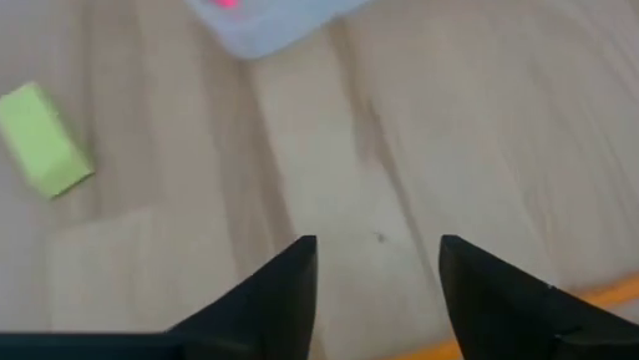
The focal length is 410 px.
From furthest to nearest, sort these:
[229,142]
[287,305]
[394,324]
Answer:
[229,142] → [394,324] → [287,305]

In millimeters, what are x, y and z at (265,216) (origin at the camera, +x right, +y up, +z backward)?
(-21, -14, -159)

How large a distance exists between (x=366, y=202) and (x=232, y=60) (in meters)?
0.089

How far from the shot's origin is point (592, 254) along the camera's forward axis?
150 millimetres

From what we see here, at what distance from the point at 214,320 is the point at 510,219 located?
0.131m

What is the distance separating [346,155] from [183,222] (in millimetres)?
70

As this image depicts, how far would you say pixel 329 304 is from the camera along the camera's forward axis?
0.148m

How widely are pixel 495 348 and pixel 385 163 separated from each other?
0.325ft

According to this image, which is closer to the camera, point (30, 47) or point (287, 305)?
point (287, 305)

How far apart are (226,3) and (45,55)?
8.4 cm

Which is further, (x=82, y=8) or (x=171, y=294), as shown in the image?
(x=82, y=8)

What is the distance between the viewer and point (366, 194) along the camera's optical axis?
0.528ft

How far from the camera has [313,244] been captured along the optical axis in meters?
0.098

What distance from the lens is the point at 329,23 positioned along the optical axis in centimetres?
18.8

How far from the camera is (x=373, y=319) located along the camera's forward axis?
5.73 inches

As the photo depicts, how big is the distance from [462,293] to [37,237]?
0.158 m

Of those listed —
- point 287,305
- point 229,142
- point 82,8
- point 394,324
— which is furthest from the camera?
point 82,8

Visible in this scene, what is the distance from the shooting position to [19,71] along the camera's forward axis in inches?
7.25

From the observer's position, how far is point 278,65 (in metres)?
0.181

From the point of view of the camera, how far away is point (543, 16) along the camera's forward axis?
18.7cm

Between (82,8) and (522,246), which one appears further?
(82,8)

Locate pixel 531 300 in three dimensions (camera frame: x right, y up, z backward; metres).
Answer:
(0.036, -0.021, -0.066)

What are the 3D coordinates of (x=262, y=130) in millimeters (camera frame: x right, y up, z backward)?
(-24, 21, -171)
